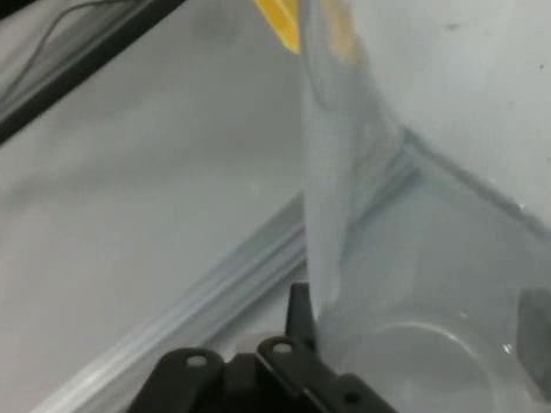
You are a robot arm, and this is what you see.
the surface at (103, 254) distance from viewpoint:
127 centimeters
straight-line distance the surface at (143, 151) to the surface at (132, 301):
40 centimeters
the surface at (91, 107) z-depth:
168 centimeters
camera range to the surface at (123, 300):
116 centimeters
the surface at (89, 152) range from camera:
155 centimeters
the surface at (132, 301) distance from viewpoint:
114 centimeters
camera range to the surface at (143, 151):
144 centimeters
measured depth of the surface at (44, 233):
141 centimeters
